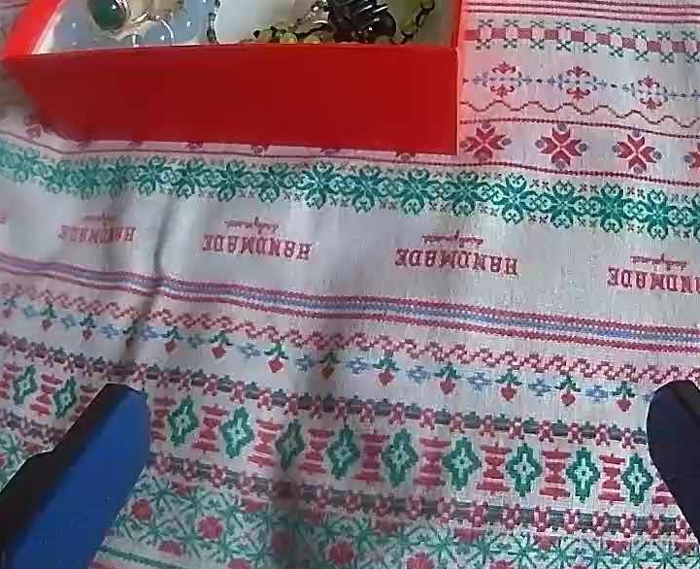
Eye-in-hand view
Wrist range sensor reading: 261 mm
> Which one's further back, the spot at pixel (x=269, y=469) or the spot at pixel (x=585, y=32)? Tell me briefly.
The spot at pixel (x=585, y=32) is further away.
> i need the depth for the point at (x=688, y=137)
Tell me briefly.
The camera is 19.8 centimeters from the point at (x=688, y=137).
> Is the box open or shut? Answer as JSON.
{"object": "box", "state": "open"}
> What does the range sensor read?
The wrist range sensor reads 261 mm.
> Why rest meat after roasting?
To help it keep its juices
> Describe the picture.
A red box holding jewellery-like items sits on a white cloth with red, green and blue patterns, with two dark-edged gripper fingers at the lower sides.
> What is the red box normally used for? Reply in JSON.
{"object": "red box", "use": "holding and storing small items"}
